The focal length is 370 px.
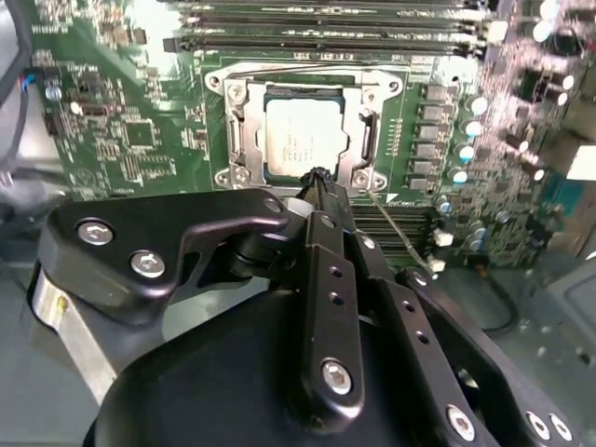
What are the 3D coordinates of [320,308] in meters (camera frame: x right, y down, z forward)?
(0.005, 0.019, 0.079)

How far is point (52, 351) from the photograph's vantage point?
0.082 metres

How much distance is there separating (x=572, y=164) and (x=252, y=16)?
17.7 centimetres

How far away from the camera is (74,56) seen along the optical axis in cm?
19.0

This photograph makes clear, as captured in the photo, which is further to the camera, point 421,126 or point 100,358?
point 421,126

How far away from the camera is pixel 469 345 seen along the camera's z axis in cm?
10.1

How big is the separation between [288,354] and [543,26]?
0.195 m

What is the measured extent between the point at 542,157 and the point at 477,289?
89 mm

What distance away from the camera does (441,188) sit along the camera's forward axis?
226mm

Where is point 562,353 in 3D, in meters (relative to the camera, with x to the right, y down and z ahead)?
(0.136, 0.068, 0.186)

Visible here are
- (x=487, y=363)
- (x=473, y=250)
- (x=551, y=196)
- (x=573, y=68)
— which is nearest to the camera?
(x=487, y=363)

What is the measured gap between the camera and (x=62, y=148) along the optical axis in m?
0.216

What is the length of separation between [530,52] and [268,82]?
0.135 m

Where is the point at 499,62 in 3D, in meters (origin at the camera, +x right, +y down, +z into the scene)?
(0.105, -0.082, 0.189)

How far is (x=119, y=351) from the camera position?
68 mm

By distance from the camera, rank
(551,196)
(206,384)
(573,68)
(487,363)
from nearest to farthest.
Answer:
(206,384)
(487,363)
(573,68)
(551,196)

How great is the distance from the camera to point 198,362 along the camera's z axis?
0.064 metres

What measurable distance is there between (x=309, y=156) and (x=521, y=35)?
12.2 centimetres

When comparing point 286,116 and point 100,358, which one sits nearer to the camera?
point 100,358

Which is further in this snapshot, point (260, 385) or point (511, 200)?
point (511, 200)

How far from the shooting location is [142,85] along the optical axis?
19.7 centimetres

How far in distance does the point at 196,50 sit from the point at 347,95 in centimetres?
8.0

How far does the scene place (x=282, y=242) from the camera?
0.369 ft
